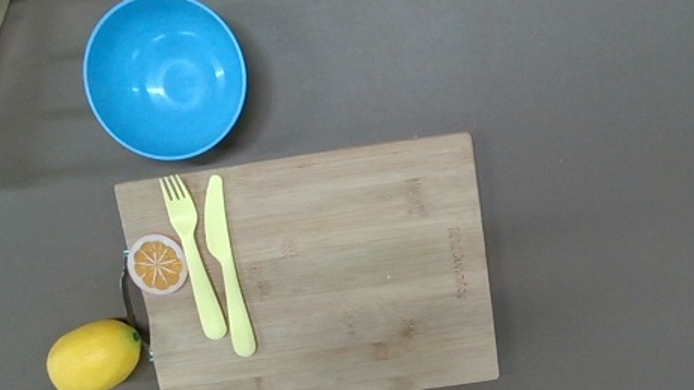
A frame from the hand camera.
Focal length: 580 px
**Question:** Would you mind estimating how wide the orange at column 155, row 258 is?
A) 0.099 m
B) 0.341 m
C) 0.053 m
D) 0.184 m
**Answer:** C

